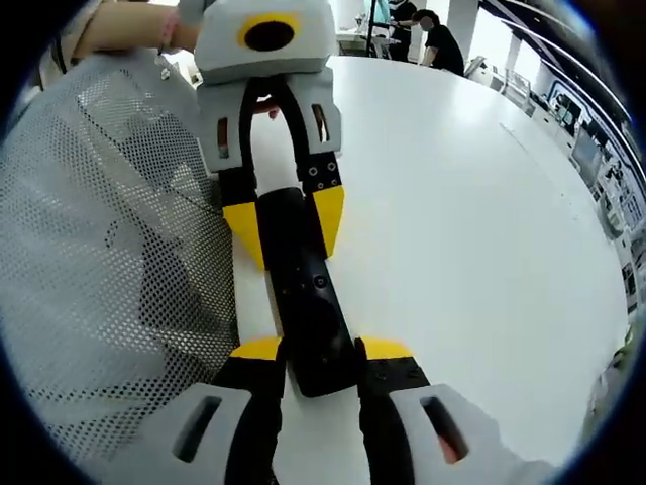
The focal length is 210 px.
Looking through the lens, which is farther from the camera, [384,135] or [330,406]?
[384,135]

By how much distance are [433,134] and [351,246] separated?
0.23 meters

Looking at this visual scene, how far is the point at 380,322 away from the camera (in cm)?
13.2

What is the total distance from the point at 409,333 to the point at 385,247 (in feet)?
0.22

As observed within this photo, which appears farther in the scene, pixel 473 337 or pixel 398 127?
pixel 398 127

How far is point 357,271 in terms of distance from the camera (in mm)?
150

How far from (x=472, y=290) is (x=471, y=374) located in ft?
0.22

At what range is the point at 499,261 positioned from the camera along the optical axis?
5.93 inches

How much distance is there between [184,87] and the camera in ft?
0.51

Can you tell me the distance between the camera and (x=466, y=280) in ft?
0.47

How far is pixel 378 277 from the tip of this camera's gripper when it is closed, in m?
0.05

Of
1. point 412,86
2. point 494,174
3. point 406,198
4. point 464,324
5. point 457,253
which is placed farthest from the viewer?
point 412,86

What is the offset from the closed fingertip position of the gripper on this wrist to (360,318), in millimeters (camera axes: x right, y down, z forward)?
(15, -6, 6)

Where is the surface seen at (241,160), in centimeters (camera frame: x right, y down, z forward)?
(-4.7, -4.9, 11.3)

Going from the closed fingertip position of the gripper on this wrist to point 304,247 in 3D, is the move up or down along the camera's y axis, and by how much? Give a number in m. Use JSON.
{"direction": "up", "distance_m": 0.053}

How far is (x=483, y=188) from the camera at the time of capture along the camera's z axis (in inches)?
7.72

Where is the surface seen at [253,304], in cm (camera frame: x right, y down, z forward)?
(-4.6, 4.2, 13.7)

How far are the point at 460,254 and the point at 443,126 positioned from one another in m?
0.23

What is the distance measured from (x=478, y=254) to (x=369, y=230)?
10.6cm

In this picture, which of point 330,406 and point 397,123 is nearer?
point 330,406

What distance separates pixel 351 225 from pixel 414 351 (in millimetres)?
106

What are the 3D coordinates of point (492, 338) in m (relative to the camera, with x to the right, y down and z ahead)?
(0.137, 0.077, 0.118)

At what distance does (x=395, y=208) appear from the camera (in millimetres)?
178

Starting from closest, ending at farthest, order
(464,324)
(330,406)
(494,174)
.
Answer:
(330,406) < (464,324) < (494,174)

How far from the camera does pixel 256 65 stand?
0.276 ft

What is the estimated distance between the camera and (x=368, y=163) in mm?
207

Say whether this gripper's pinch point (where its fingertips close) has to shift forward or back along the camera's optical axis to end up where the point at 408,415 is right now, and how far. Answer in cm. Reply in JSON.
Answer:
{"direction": "back", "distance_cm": 8.5}
